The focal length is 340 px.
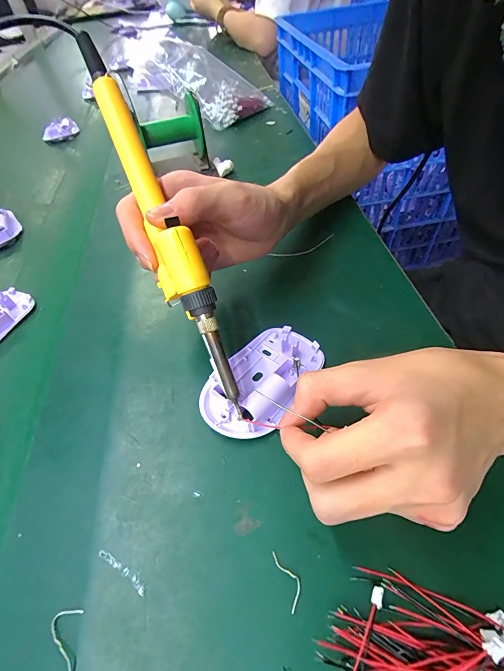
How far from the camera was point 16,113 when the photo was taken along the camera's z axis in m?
0.913

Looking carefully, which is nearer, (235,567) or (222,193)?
(235,567)

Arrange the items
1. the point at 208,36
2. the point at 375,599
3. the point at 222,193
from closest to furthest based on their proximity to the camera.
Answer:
1. the point at 375,599
2. the point at 222,193
3. the point at 208,36

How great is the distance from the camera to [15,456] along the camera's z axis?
221 mm

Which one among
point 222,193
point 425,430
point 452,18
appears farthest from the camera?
point 452,18

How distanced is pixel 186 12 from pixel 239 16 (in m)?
0.464

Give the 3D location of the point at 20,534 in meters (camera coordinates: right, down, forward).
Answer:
(-0.127, 0.110, 0.188)

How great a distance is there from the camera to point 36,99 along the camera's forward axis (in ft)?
3.432

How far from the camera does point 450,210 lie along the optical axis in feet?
2.151

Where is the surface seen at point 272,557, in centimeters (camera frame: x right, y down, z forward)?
(1.0, 11.5, 17.6)

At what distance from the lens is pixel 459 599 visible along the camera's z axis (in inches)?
6.38

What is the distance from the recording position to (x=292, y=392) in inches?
8.93

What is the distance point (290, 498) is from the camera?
19.4cm

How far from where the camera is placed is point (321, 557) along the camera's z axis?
17.5cm

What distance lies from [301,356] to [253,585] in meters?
0.141

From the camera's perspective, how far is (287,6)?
74.1 cm

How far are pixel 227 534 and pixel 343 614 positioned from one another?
0.214ft

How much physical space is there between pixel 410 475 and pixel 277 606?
92 mm

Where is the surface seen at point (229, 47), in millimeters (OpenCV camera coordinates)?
(-56, -716, 850)

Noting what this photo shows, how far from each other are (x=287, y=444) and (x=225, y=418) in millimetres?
59

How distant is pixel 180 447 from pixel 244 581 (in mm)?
81

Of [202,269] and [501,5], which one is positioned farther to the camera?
[501,5]

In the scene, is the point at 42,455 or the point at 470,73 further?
the point at 470,73
